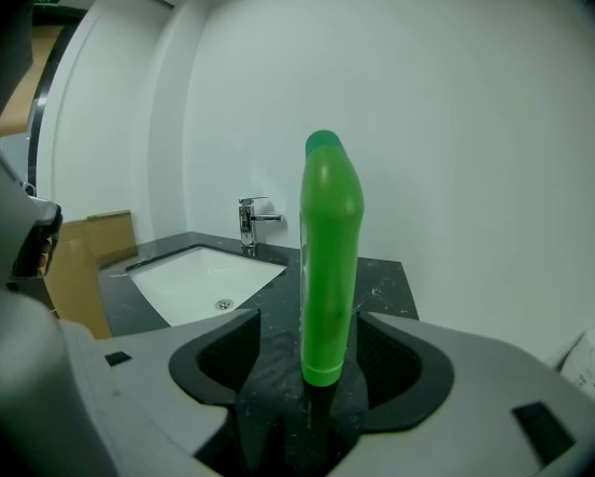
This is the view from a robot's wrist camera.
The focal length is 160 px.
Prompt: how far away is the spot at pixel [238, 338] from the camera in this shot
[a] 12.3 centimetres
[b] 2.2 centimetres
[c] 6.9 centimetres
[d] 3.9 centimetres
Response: c

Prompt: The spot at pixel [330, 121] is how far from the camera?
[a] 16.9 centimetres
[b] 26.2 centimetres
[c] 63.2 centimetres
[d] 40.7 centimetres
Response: d

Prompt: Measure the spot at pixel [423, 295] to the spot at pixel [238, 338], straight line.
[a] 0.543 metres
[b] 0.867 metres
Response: a

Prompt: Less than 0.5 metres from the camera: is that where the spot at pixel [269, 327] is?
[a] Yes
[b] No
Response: a

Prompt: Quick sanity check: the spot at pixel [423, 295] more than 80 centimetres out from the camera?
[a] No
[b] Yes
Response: a

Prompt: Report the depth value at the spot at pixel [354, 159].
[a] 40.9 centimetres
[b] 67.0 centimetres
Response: a

